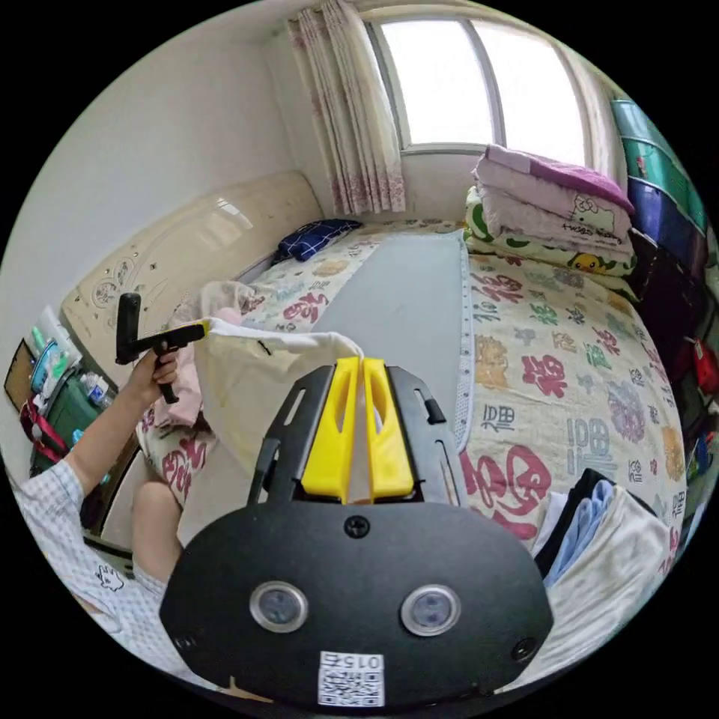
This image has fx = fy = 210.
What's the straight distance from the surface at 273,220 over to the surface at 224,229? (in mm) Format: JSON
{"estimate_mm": 437}
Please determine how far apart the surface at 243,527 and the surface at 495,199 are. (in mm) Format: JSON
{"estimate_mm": 1183}
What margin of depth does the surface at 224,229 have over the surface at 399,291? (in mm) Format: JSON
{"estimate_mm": 335}
